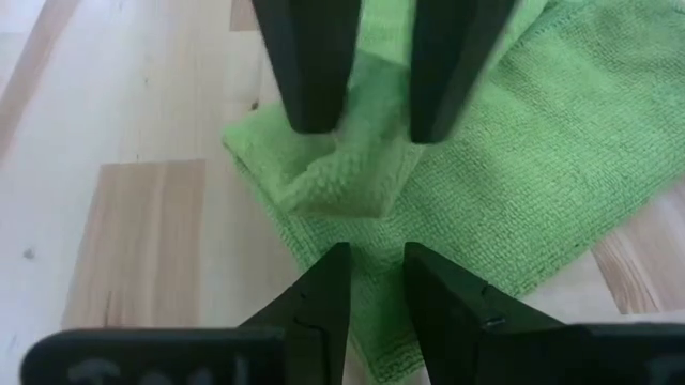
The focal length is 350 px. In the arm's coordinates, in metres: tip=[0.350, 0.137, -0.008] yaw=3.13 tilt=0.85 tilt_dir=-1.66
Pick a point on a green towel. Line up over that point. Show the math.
Green towel: at (564, 149)
Going straight down, the gripper lands at: (375, 257)
Error right in the picture ≈ 0.076 m
Error up in the picture ≈ 0.043 m
Picture right, in the arm's axes = (cos(yaw), sin(yaw)) = (cos(3.13), sin(3.13)) = (-1.000, 0.012)
Picture up, in the arm's axes = (-sin(yaw), cos(yaw)) = (-0.012, -1.000)
Move = error right · picture right + error up · picture up = 0.076 · (-1.000, 0.012) + 0.043 · (-0.012, -1.000) = (-0.077, -0.042) m
Goal = tip + move = (0.350, 0.137) + (-0.077, -0.042) = (0.273, 0.095) m
Length of the move = √((-0.077)² + (-0.042)²) = 0.088 m
Lined up to begin with (within 0.02 m)? 0.088 ≥ 0.02, so no
